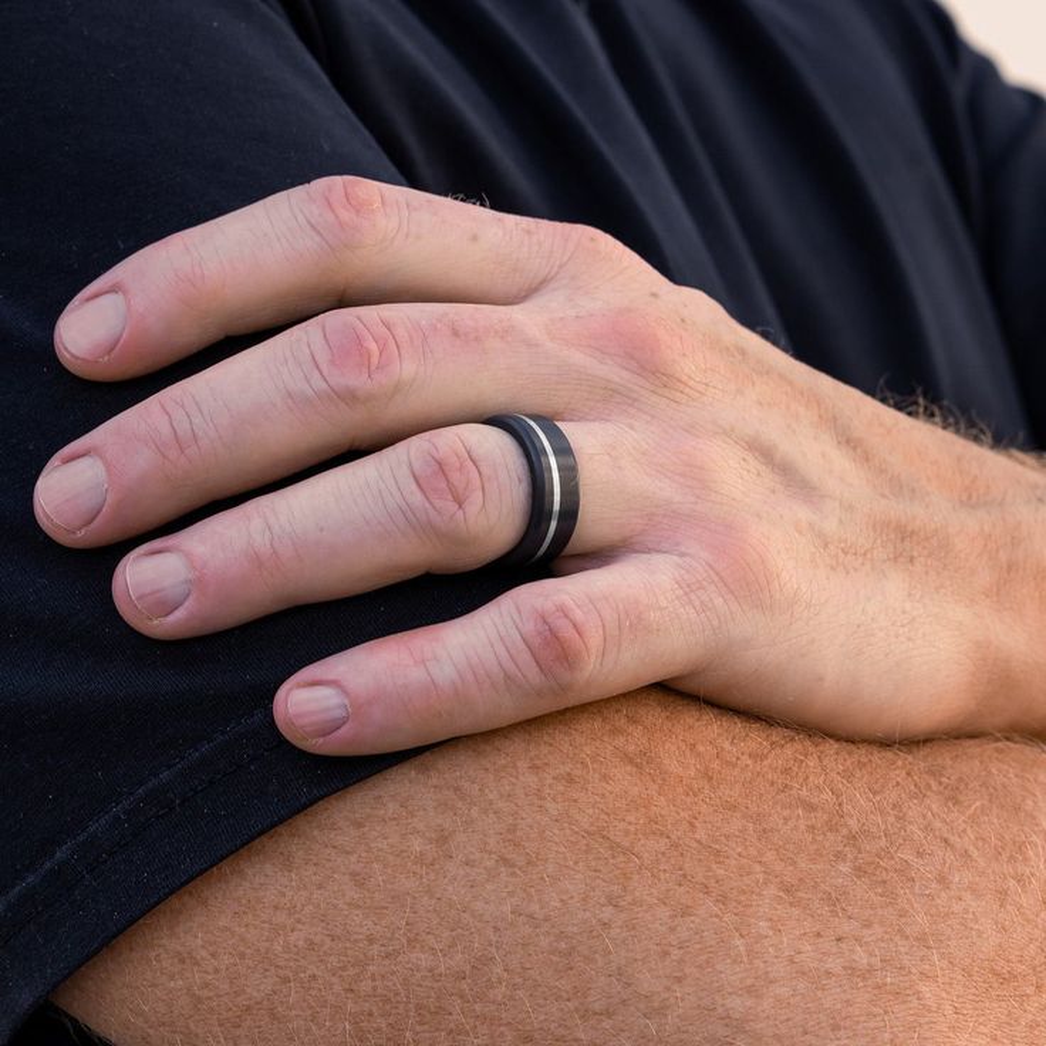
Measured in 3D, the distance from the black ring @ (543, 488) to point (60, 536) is 7 cm.
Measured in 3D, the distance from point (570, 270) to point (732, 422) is 4 cm.
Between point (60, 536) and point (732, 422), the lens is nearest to point (60, 536).
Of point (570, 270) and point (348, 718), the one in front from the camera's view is point (348, 718).
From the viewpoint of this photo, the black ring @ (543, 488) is 28 cm away.
